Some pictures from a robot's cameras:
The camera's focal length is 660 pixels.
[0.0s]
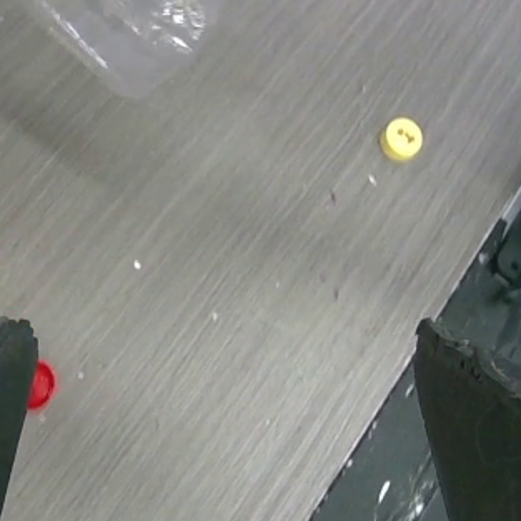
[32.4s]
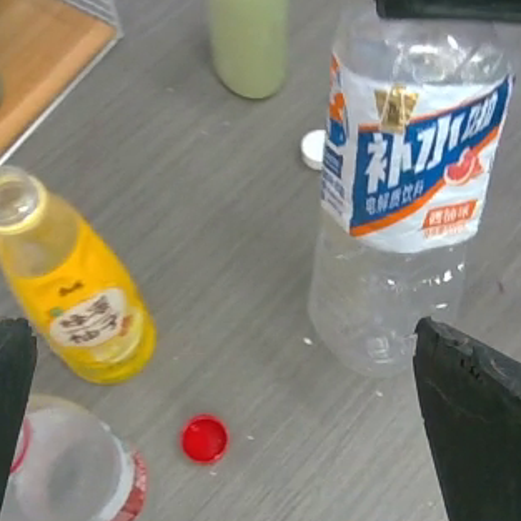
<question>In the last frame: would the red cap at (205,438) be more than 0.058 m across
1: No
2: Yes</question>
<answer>1</answer>
